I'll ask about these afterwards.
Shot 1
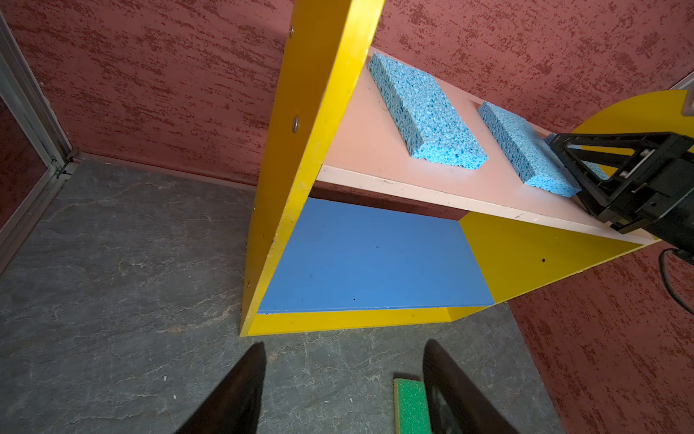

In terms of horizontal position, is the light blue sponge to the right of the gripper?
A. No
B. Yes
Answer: B.
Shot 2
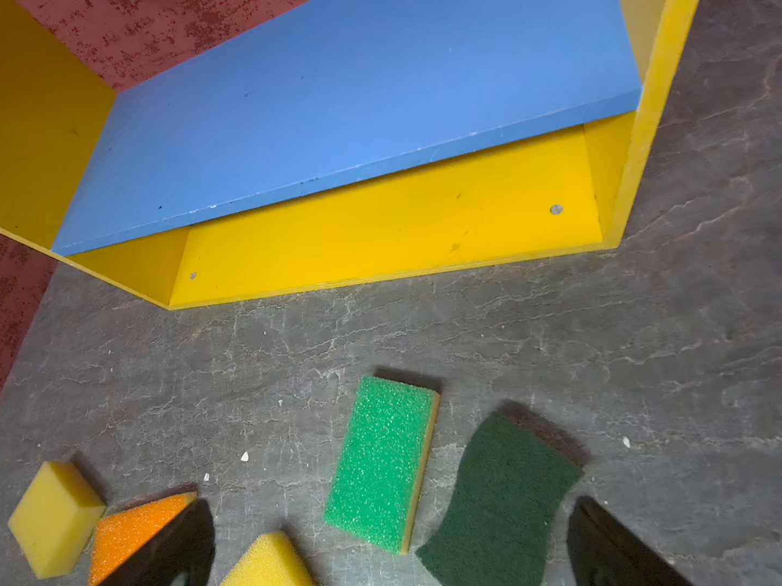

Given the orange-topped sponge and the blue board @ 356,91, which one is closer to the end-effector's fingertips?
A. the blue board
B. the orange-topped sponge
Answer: A.
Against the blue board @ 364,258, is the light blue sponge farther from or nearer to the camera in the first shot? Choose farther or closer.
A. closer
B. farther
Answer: A.
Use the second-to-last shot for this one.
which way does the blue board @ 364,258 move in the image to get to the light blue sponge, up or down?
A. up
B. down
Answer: A.
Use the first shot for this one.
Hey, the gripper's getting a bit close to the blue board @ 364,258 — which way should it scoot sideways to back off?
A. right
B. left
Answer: B.
